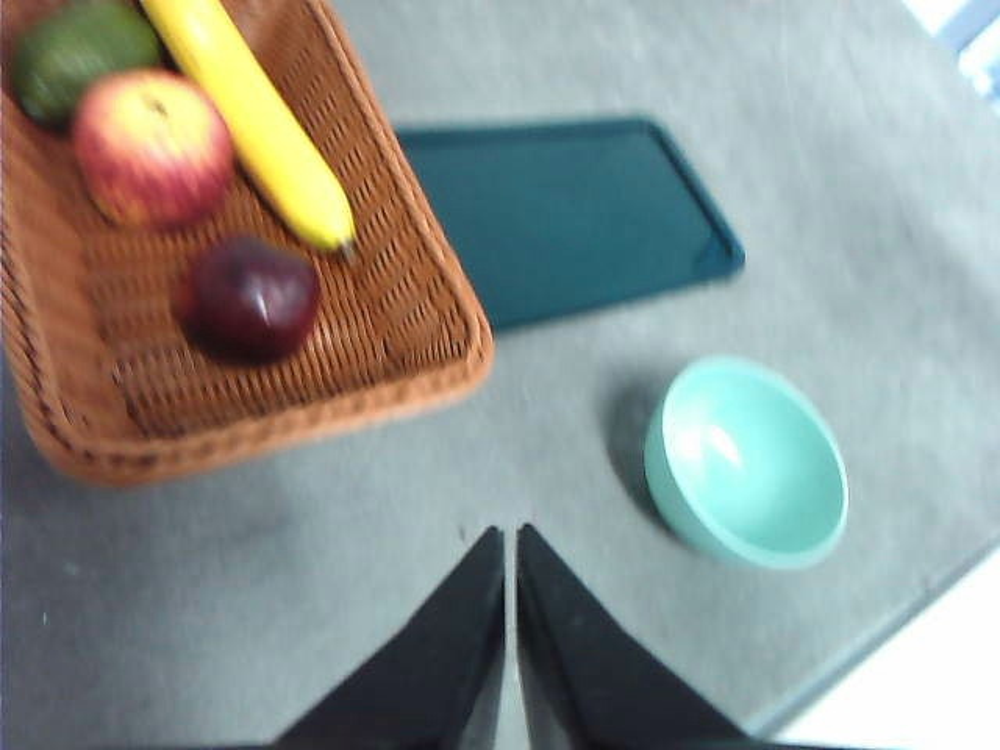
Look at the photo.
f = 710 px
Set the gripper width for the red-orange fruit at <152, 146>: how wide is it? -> 6.6 cm.
